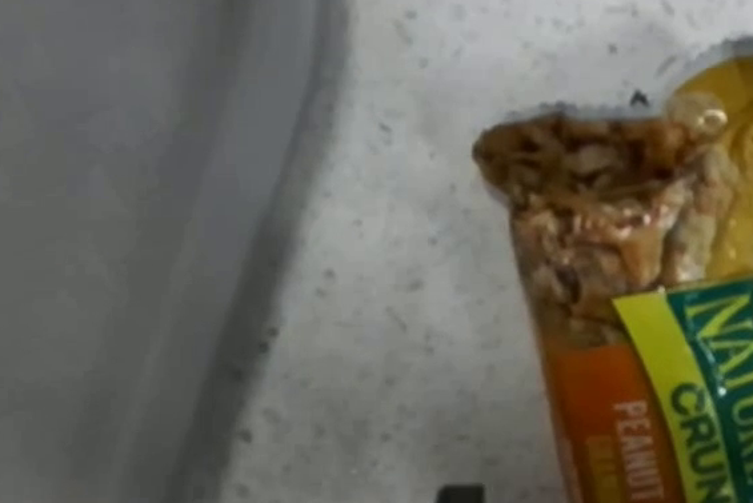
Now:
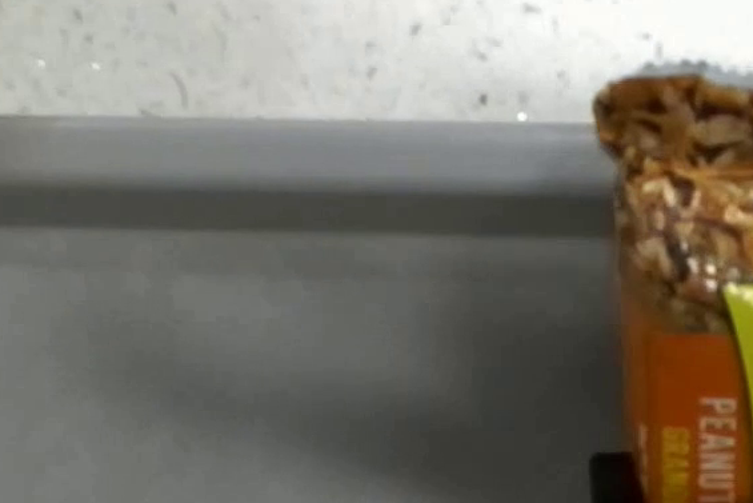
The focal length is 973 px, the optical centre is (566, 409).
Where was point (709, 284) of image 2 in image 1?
moved
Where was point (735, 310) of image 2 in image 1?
moved
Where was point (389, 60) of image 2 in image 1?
out of view
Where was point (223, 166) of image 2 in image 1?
out of view
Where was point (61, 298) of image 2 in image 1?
out of view
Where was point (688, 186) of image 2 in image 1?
moved
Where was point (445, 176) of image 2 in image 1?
out of view
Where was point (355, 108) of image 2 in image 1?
out of view
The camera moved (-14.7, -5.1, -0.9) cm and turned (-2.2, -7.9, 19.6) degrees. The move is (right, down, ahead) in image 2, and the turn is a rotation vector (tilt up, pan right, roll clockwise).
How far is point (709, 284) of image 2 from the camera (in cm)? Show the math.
Same point in image 1: it moved, so can't triangulate
Depth ≈ 13.8 cm
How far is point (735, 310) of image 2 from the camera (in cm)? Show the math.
Same point in image 1: it moved, so can't triangulate
Depth ≈ 13.8 cm
